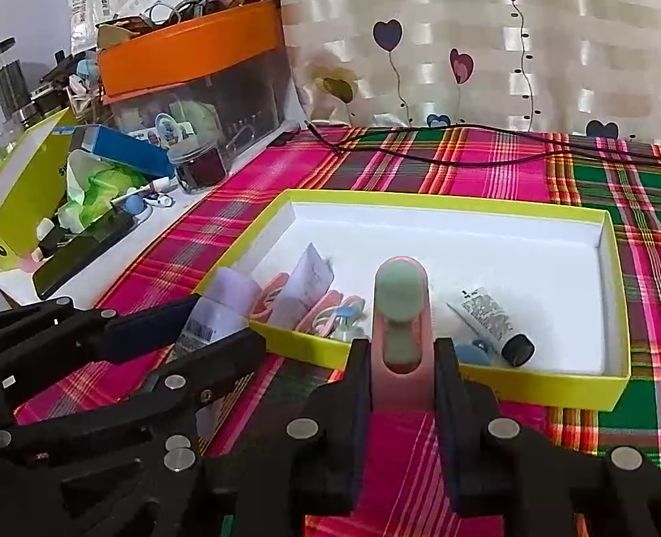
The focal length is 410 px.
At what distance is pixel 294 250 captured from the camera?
1.163 feet

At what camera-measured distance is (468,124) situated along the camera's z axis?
1.534ft

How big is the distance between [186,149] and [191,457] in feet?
1.636

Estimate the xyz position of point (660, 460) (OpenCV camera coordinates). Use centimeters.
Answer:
(16.2, 10.5, 13.9)

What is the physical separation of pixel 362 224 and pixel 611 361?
0.769 feet

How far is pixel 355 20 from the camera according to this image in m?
0.463

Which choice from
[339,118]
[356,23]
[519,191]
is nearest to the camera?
[519,191]

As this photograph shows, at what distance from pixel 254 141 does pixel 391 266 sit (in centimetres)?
54.1

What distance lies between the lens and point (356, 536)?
16.5 centimetres

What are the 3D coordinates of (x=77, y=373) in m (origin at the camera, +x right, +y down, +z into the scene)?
(-0.226, 0.093, 0.296)

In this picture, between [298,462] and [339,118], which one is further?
[339,118]

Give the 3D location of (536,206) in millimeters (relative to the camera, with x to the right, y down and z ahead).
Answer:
(154, -46, 274)

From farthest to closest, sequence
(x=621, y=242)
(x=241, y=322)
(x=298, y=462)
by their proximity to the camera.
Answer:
(x=621, y=242), (x=241, y=322), (x=298, y=462)

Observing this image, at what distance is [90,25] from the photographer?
1.563 ft

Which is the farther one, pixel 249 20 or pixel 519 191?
pixel 249 20

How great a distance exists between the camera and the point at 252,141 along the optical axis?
608 mm

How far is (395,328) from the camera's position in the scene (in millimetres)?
118

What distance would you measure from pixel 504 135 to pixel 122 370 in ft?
1.596

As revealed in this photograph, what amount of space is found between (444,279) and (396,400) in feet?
0.625

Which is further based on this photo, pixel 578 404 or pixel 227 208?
pixel 227 208

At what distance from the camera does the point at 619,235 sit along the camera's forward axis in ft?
0.896

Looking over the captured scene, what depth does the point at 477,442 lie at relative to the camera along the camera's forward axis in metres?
0.075
